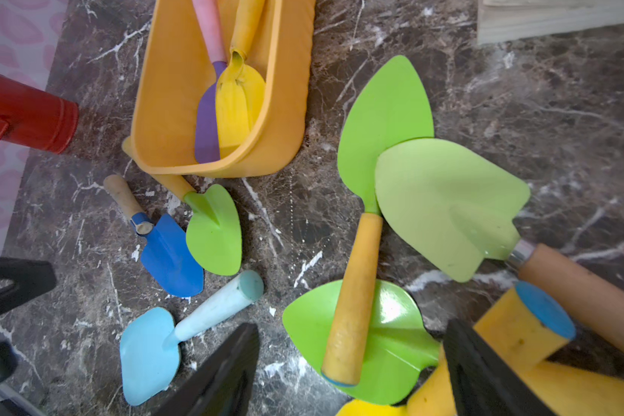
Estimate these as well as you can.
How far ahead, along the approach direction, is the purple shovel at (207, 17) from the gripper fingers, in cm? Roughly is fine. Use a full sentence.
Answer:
The approach depth from the fingertips to the purple shovel at (207, 17) is about 25 cm.
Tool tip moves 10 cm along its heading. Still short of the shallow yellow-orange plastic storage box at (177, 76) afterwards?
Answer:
yes
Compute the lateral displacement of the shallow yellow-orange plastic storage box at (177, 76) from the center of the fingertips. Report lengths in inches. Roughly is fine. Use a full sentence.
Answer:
The lateral offset of the shallow yellow-orange plastic storage box at (177, 76) from the gripper fingertips is 7 in to the left.
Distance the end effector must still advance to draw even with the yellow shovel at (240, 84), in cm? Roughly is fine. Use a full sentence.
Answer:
The along-axis distance from the fingertips to the yellow shovel at (240, 84) works out to 19 cm.
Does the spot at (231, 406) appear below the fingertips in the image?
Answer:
Yes.
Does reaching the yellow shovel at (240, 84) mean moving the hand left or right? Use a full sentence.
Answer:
Compared with the jaws, the yellow shovel at (240, 84) is off to the left.
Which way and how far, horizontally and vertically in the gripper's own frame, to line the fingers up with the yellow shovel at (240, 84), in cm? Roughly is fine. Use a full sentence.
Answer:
In the tool frame, pointing the fingers straight at the yellow shovel at (240, 84) calls for a shift of 10 cm to the left and 7 cm up.
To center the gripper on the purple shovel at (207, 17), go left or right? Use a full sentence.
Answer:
To bring the tool in line with the purple shovel at (207, 17), nudge it left.
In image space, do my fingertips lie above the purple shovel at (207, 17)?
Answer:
No.
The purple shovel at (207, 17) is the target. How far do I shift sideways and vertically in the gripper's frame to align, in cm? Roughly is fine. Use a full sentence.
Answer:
The in-plane displacement from the gripper axis to the purple shovel at (207, 17) amounts to 15 cm to the left and 12 cm up.
